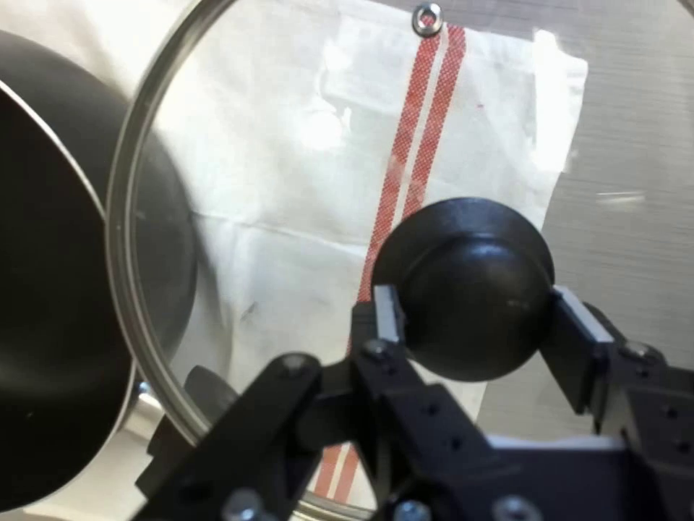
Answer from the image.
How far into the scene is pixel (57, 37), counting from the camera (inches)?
12.0 inches
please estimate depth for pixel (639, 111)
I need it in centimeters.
28.1 centimeters
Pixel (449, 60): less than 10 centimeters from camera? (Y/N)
N
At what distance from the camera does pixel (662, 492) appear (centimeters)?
7.4 centimeters
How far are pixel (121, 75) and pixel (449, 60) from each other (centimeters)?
18.4 centimeters
